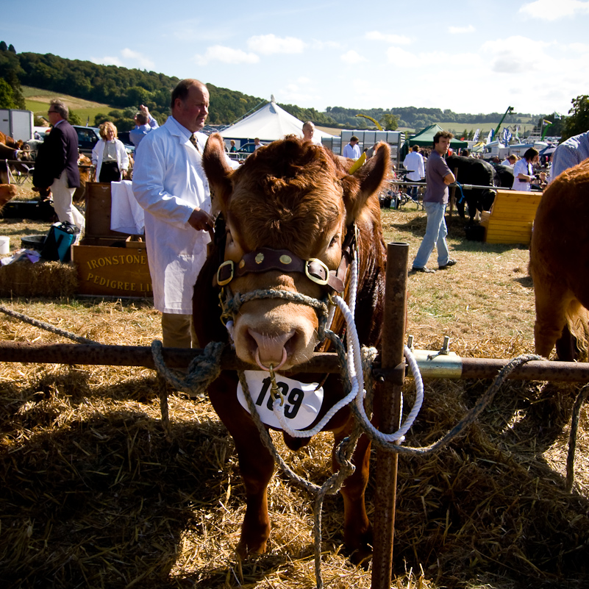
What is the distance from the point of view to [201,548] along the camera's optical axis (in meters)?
2.53

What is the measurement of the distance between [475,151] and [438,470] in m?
46.9

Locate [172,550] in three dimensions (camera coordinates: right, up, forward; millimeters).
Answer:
(-664, -1391, 2498)

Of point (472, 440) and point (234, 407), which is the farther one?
point (472, 440)

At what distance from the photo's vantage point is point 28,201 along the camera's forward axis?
1129 centimetres

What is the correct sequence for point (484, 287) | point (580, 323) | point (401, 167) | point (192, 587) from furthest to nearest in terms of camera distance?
point (401, 167) > point (484, 287) > point (580, 323) > point (192, 587)

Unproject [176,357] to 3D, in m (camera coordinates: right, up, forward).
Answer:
(-0.42, -0.23, 1.64)

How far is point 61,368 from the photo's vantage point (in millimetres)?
3777

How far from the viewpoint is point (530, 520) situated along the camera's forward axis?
2730mm

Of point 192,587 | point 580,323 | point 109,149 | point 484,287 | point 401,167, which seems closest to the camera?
point 192,587

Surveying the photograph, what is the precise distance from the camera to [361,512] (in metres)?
2.66

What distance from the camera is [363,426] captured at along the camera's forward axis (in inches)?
55.8

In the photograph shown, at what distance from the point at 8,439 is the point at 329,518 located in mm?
2165

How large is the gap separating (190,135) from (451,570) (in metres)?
3.42

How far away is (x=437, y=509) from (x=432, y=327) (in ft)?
10.1

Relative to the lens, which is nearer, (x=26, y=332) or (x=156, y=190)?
(x=156, y=190)

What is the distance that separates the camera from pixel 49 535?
2.52m

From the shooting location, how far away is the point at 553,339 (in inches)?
157

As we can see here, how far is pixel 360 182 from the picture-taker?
6.89 ft

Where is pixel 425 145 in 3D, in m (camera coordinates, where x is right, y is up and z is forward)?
(9.15, 10.43, 32.12)

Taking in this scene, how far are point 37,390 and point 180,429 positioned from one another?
118cm

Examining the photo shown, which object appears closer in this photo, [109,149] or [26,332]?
[26,332]

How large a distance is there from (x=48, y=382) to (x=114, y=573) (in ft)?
5.51
